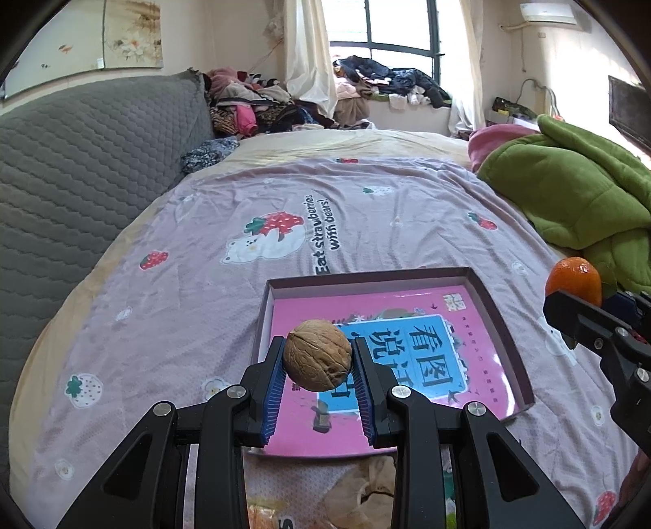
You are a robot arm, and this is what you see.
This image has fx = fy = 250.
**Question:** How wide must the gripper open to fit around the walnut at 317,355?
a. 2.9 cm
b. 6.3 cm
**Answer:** a

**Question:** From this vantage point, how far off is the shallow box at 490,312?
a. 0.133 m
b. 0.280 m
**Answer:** b

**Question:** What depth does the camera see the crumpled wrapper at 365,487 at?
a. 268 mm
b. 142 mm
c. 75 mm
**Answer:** b

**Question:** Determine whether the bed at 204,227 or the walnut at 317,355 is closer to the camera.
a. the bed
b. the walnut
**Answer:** b

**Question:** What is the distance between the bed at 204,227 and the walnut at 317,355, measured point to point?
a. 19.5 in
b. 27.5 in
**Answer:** a

